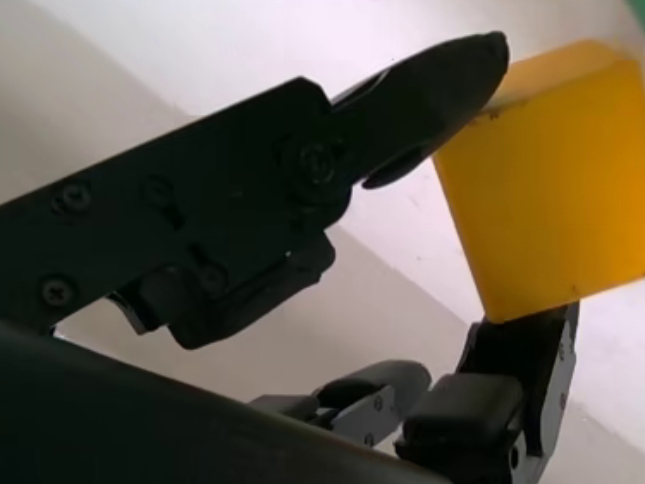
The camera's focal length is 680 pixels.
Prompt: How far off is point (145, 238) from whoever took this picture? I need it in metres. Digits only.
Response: 0.082

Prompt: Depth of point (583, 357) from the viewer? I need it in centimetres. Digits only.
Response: 46.6

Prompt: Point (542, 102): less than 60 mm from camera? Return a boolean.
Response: False

